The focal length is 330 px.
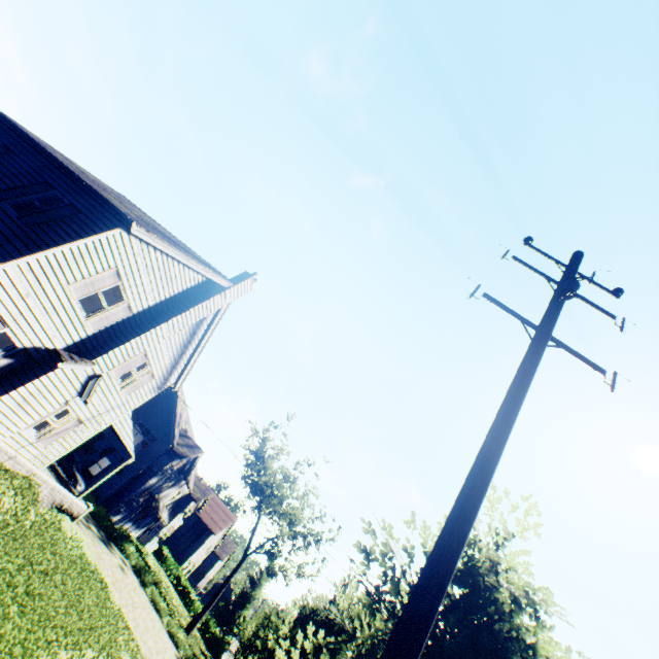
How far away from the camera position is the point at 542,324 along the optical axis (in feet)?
16.3

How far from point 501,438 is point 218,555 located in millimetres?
86663

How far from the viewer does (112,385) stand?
15219 mm

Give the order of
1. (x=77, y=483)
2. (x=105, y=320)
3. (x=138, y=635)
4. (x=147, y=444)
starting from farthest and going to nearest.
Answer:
(x=147, y=444) > (x=77, y=483) > (x=138, y=635) > (x=105, y=320)

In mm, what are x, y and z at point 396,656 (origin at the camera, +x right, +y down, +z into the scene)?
(447, 2165, 2182)

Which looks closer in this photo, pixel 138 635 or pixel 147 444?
pixel 138 635

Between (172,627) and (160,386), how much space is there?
19.7 meters

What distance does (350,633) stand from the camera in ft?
15.0

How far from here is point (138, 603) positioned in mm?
20766

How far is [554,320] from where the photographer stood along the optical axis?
504 centimetres

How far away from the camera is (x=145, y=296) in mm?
13648

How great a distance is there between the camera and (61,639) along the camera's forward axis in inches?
420

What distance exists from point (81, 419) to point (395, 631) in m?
17.4

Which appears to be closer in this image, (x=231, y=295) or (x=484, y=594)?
(x=484, y=594)

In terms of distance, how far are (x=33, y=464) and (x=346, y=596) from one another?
51.6 feet

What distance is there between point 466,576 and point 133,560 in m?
30.9

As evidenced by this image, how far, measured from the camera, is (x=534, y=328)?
202 inches

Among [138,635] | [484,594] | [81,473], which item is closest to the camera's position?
[484,594]

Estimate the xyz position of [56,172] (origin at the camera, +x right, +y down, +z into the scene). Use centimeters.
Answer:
(-1035, -595, 1248)

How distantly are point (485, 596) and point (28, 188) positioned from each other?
16.8 metres

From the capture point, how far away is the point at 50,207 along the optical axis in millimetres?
11117

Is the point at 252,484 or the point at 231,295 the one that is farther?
the point at 252,484

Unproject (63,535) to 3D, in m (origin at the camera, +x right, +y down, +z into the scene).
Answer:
(-12.95, 10.04, 16.03)
